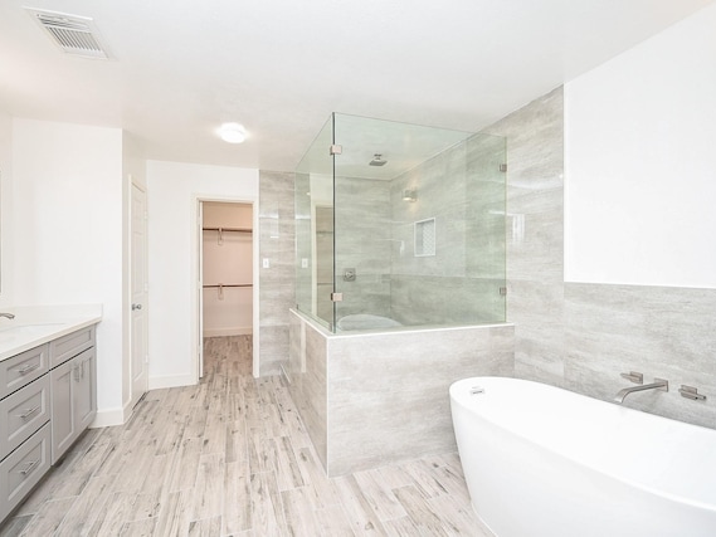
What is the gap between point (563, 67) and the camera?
1.95 m

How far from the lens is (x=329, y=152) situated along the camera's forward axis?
2.34 metres

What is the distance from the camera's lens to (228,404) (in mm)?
3061

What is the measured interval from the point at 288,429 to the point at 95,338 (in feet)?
5.79

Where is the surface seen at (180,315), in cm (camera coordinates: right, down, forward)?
(-204, 53, 352)

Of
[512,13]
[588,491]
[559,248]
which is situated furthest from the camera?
[559,248]

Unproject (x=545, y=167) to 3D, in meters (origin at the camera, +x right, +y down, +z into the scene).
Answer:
(1.29, -0.70, 2.28)

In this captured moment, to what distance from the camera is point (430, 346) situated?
2.27 meters

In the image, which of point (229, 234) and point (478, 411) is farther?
point (229, 234)

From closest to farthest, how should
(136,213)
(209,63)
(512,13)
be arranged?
(512,13) < (209,63) < (136,213)

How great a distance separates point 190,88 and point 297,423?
8.78ft

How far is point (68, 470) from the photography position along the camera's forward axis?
6.46ft

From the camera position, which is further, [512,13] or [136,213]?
[136,213]

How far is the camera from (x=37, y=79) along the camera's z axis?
72.5 inches

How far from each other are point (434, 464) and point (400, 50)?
256 centimetres

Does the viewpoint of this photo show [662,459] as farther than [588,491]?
Yes

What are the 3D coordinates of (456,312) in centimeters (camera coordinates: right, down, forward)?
(78, 35, 261)

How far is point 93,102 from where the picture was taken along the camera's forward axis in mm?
2128

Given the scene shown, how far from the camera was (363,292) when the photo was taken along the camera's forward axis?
254cm

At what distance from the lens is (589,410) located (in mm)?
1805

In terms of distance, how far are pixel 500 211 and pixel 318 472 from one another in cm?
233

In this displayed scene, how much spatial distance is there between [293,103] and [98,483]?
2.78 m

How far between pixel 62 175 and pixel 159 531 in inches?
104
